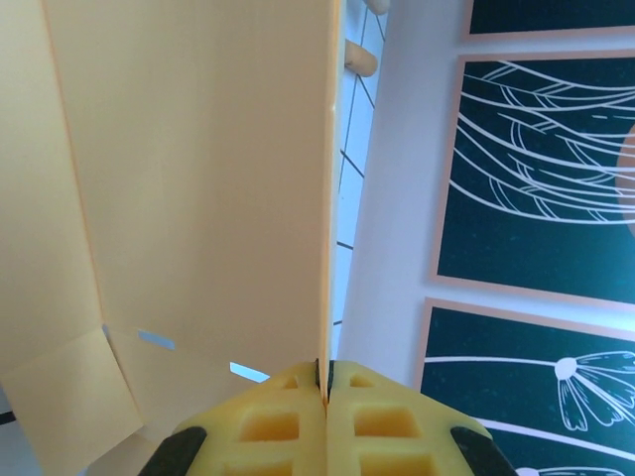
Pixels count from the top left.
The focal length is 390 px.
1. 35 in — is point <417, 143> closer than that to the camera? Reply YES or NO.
YES
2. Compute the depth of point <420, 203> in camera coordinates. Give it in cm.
55.1 cm
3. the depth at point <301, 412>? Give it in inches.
2.7 in
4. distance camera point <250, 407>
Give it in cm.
7.0 cm
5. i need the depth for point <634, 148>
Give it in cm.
47.7 cm
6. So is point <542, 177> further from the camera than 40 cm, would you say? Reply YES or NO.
YES
